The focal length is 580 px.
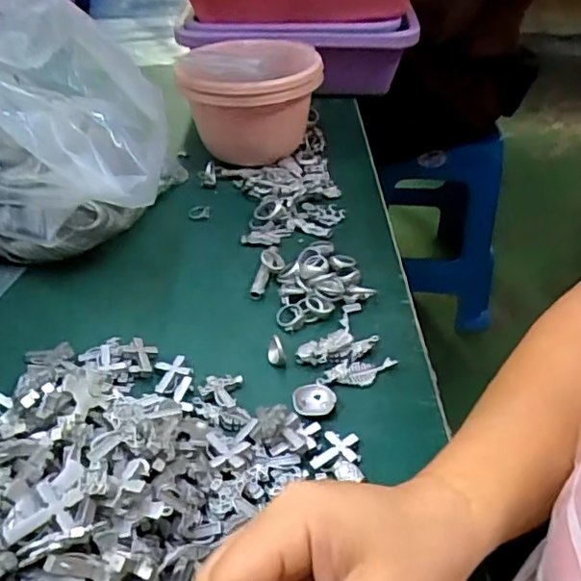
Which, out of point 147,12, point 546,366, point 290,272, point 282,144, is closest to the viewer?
point 546,366

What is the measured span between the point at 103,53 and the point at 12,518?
384mm

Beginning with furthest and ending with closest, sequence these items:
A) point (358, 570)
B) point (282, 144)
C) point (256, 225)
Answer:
point (282, 144), point (256, 225), point (358, 570)

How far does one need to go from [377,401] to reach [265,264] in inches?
6.31

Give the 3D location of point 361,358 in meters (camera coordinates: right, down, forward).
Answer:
(0.050, 0.048, 0.411)

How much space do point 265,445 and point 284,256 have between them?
7.59 inches

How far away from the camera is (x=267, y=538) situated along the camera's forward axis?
213mm

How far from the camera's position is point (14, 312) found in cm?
46.5

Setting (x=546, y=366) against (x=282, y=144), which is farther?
(x=282, y=144)

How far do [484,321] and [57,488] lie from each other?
51.37 inches

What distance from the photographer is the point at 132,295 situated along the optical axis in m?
0.484

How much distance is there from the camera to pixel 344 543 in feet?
0.699

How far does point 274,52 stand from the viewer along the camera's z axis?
0.629m

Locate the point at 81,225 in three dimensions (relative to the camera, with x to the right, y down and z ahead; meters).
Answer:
(-0.173, -0.054, 0.479)

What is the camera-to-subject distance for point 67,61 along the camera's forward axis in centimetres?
51.0

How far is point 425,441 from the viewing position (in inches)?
14.32

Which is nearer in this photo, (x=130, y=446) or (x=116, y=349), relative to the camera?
(x=130, y=446)

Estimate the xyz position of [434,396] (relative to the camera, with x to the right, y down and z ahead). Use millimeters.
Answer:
(97, 72, 391)

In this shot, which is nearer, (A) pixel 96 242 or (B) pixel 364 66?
(A) pixel 96 242

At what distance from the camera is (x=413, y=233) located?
1.582 m

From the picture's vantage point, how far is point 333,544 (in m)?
0.213

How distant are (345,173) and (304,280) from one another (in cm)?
19.7

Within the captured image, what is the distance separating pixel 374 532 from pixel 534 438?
0.333ft
